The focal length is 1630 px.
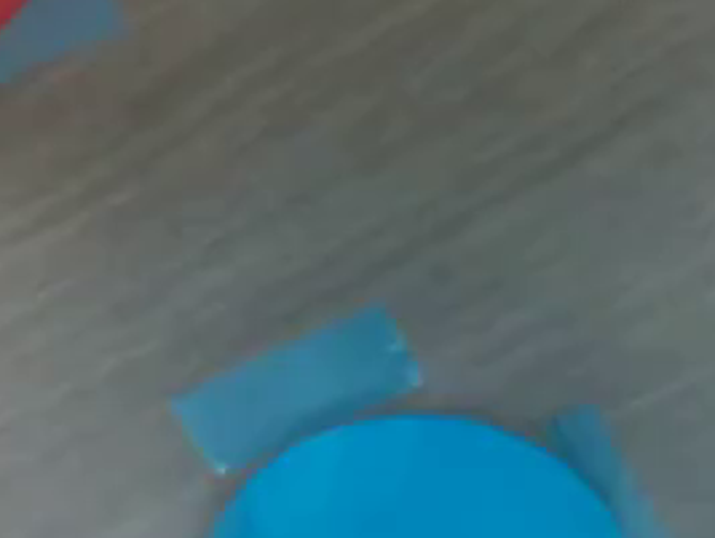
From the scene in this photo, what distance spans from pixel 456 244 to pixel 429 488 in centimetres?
5.0

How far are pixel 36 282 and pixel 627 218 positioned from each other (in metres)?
0.11

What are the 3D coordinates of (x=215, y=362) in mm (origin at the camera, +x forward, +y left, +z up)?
(298, 26, -17)

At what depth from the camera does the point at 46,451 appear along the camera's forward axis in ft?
1.00

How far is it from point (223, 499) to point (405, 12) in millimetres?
98

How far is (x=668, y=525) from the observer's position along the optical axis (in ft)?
1.01

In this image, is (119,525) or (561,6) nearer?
(561,6)

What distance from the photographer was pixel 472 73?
281mm

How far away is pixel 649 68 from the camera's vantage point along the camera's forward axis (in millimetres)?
281

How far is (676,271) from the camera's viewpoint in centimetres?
29.3

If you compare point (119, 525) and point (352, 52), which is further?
point (119, 525)

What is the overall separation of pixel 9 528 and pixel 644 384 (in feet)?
0.40

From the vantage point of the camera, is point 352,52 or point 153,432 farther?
point 153,432

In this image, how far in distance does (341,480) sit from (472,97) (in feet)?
0.23

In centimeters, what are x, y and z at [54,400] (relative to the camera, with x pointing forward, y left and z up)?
(30.1, 5.6, -2.4)

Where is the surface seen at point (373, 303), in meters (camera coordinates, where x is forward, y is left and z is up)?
(0.295, -0.003, -0.006)

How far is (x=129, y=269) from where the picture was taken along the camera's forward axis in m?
0.29

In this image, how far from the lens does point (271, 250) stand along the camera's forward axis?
291mm

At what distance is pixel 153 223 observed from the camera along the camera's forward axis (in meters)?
0.29

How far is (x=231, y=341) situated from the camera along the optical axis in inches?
11.70

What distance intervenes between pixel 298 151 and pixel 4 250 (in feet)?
0.18
